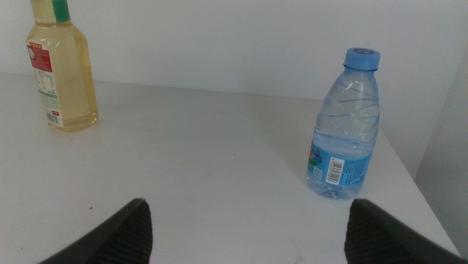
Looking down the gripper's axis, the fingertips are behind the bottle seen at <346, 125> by 8.8in.
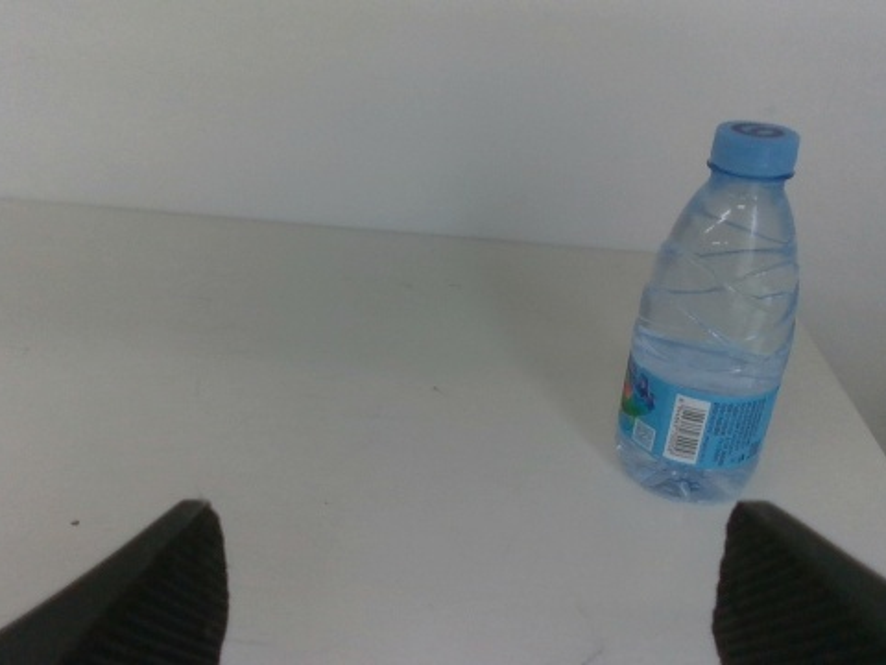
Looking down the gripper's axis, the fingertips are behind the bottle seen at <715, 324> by 9.0in.
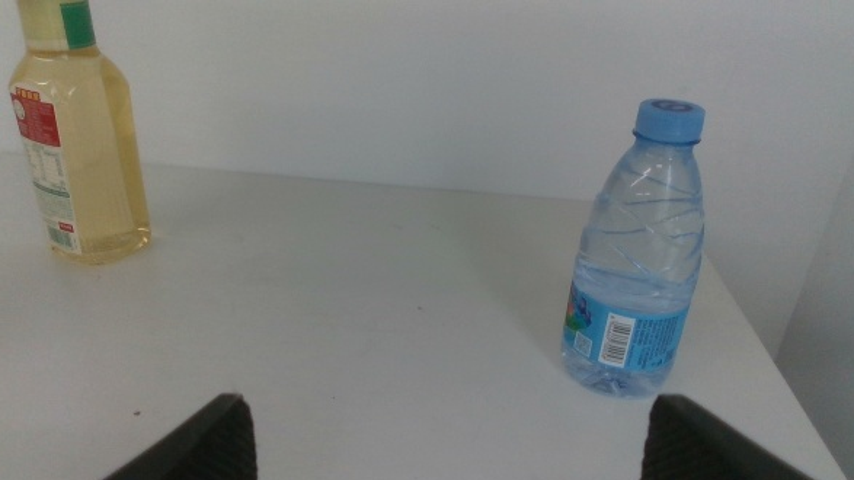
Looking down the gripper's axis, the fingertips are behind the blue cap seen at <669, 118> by 8.7in.
